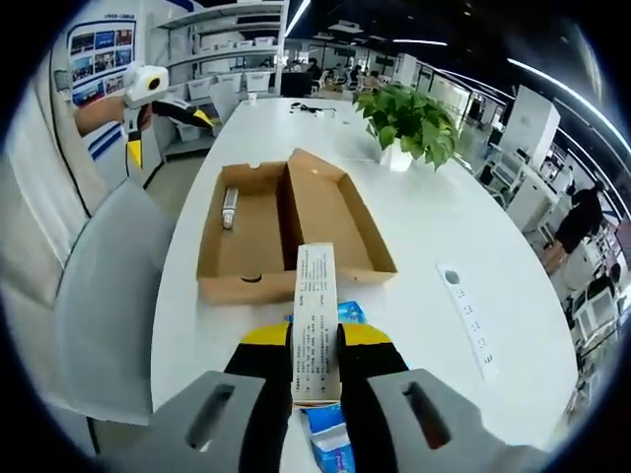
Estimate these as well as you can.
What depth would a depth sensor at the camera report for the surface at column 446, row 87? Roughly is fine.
4.2 m

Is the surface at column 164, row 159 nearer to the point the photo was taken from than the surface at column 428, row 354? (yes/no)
no

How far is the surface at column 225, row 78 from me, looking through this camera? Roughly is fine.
1.7 m

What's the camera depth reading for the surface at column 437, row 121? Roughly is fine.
0.5 m

